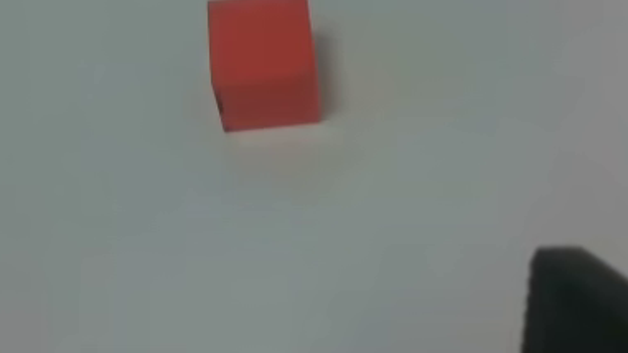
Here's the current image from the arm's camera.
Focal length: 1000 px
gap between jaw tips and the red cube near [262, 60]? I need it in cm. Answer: around 24.6 centimetres
